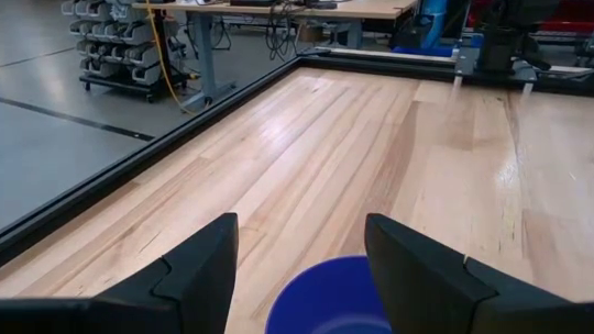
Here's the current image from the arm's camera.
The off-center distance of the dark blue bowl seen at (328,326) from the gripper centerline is 1.1 inches right.
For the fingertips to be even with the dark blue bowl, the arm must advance 3.4 inches.
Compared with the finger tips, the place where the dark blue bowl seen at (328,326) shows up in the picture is lower.
